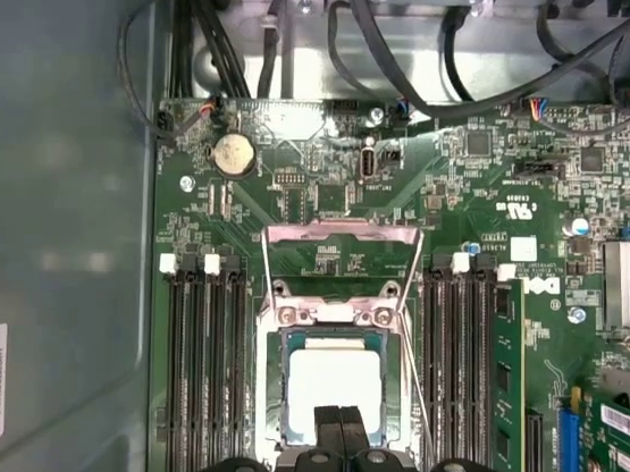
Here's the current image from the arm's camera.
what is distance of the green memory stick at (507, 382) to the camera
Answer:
Roughly 19.8 centimetres from the viewpoint.
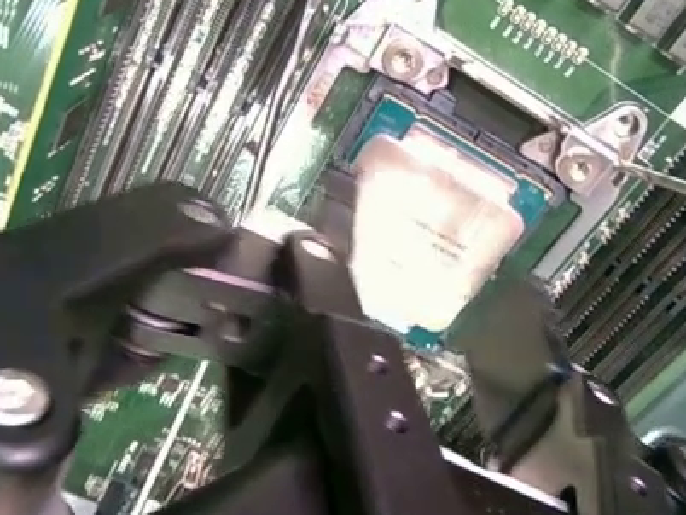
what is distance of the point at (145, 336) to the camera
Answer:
Roughly 9.9 centimetres from the viewpoint.
